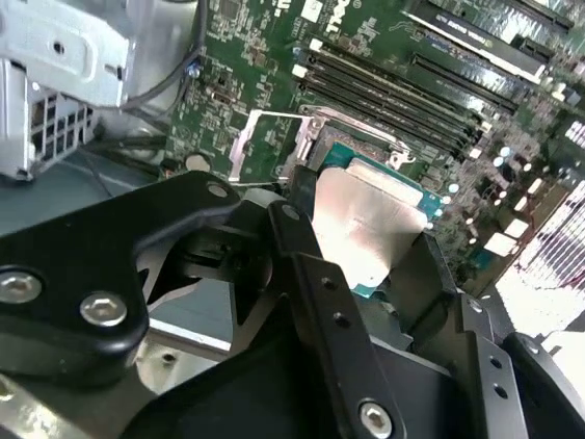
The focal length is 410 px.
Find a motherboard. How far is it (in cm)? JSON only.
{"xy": [434, 99], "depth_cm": 31.5}
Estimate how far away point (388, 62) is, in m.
0.30
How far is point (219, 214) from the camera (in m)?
0.10
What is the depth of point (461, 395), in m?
0.08
